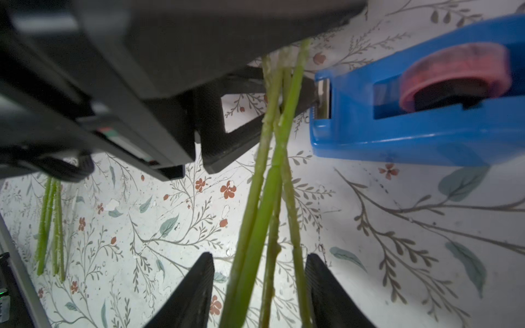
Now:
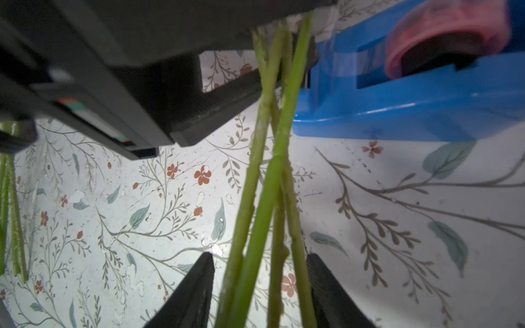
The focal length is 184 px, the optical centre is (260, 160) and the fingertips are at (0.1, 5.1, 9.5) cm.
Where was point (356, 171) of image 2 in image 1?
[373, 191]
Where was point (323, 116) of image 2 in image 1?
[342, 141]
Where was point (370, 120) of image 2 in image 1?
[386, 146]
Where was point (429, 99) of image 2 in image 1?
[441, 132]
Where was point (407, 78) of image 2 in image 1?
[420, 112]
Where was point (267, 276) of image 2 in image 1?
[289, 287]
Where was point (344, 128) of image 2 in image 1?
[361, 152]
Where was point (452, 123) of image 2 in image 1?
[465, 150]
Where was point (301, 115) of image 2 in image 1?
[321, 140]
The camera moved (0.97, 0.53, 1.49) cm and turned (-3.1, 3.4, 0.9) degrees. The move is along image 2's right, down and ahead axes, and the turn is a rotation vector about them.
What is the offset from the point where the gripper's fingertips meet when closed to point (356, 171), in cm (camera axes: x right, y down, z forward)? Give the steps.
Match in image 1: (373, 191)
Lens distortion: small
With the camera's turn undone = (373, 191) rotated by (3.1, -3.4, -0.9) degrees = (358, 178)
Disparity in y = 178 − 171 = 7 px, too small to triangulate
Depth ≈ 12.2 cm
Right of the camera = (x − centre x) × depth ÷ focal length = (356 − 260) × 12.2 ÷ 184 = 6.4 cm
Down from the camera = (y − centre y) × depth ÷ focal length = (171 − 160) × 12.2 ÷ 184 = 0.7 cm
From the fingertips = (right, down, depth) − fingertips = (6.4, 0.7, 12.2) − (0.1, 5.1, 9.5) = (6.3, -4.4, 2.7) cm
Between the fingers? no
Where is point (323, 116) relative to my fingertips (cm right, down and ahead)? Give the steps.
Match in image 1: (342, 141)
Lens distortion: small, but non-square pixels can throw off triangulation
Depth ≈ 10.6 cm
Right of the camera = (x − centre x) × depth ÷ focal length = (323 − 260) × 10.6 ÷ 184 = 3.6 cm
Down from the camera = (y − centre y) × depth ÷ focal length = (116 − 160) × 10.6 ÷ 184 = -2.5 cm
From the fingertips = (right, down, depth) − fingertips = (3.6, -2.5, 10.6) − (0.1, 5.1, 9.5) = (3.5, -7.6, 1.1) cm
Between the fingers? no
